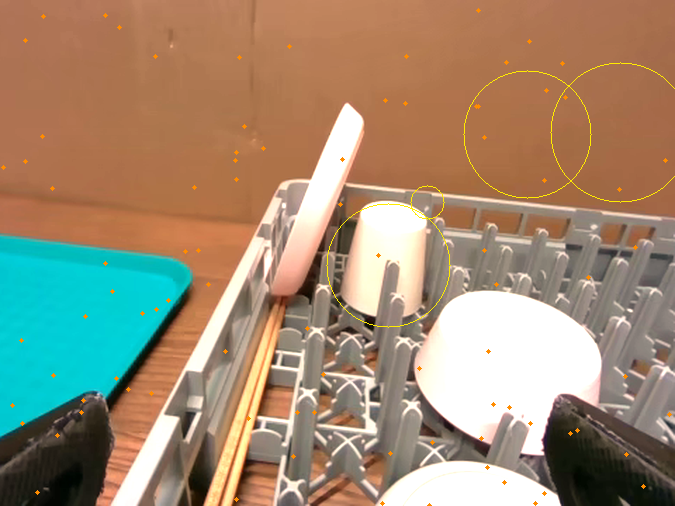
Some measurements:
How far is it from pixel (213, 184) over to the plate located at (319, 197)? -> Approx. 33.4 cm.
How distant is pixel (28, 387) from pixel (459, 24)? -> Approx. 54.1 cm.
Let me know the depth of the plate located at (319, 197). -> Approx. 32.8 cm.
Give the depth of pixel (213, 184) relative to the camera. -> Approx. 61.8 cm.
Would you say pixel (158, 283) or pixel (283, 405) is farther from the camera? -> Pixel (158, 283).
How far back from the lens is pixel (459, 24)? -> Approx. 51.2 cm.
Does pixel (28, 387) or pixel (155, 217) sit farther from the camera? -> Pixel (155, 217).
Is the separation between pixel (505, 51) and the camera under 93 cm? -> Yes.
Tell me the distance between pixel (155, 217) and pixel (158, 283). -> Approx. 18.9 cm.
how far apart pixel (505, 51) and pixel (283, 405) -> Approx. 45.3 cm.
